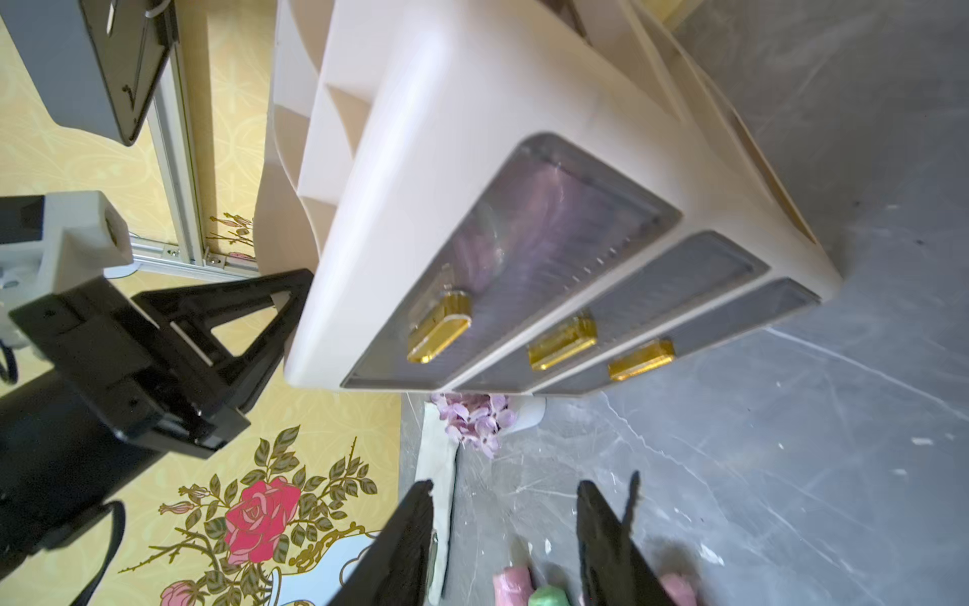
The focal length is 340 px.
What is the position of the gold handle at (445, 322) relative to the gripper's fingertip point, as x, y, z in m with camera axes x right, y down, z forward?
(-0.020, -0.044, 0.042)
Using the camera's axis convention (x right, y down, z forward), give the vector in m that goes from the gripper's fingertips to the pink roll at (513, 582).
(0.017, 0.209, 0.247)
